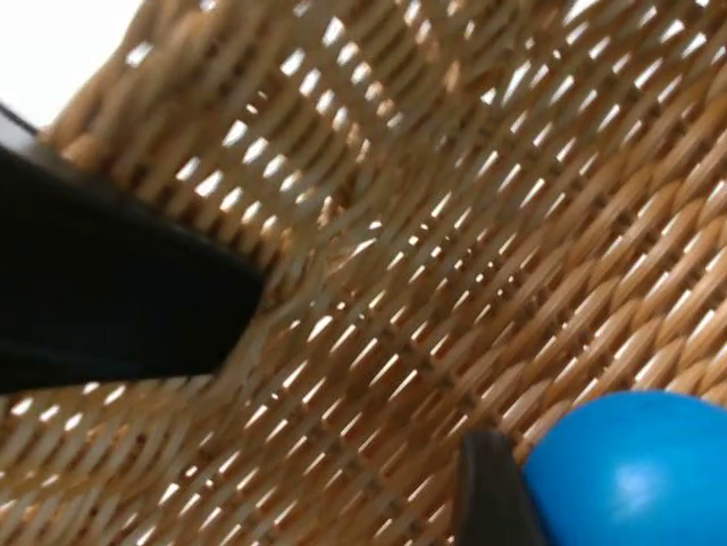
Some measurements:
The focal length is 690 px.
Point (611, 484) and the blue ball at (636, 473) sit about 0.4 cm from each other.
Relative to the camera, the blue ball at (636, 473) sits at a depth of 9.6 cm.
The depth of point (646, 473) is 9.6 cm.
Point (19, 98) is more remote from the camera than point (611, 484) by 18.8 cm.
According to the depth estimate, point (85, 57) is 28.3 cm from the camera.
